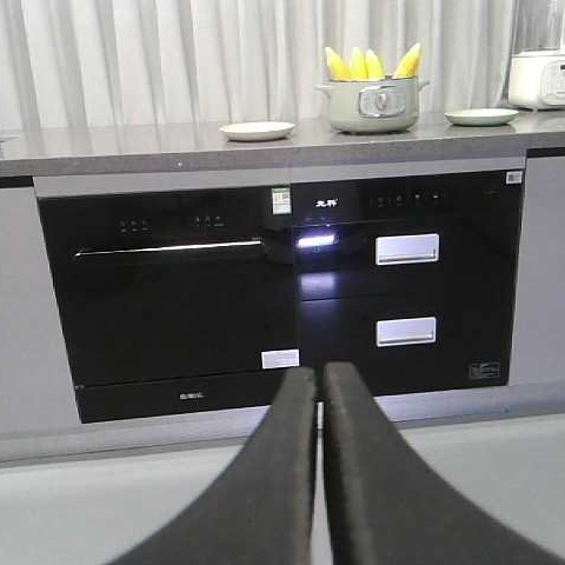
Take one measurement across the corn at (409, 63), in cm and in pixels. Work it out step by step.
Actual size ~ 9.6 cm
Opposite edges: (402, 76), (420, 45)
Apparent size = sqrt((420 - 402)**2 + (76 - 45)**2) = 36 px
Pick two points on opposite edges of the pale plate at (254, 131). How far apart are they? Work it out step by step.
Actual size ~ 17.4 cm
Opposite edges: (221, 131), (291, 131)
Apparent size = 291 - 221 = 70 px
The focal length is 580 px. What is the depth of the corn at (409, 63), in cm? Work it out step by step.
Distance from the camera = focal length * actual size / apparent size = 580 * 9.6 / 36 = 154.7 cm
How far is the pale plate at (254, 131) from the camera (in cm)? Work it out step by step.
Distance from the camera = focal length * actual size / apparent size = 580 * 17.4 / 70 = 144.2 cm
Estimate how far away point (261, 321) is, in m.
1.521
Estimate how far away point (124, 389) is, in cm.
153.5
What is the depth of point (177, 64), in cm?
187.6
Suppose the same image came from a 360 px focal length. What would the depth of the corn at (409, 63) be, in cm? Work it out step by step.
Distance from the camera = focal length * actual size / apparent size = 360 * 9.6 / 36 = 96.0 cm
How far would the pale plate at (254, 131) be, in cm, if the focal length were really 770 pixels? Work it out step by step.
Distance from the camera = focal length * actual size / apparent size = 770 * 17.4 / 70 = 191.4 cm
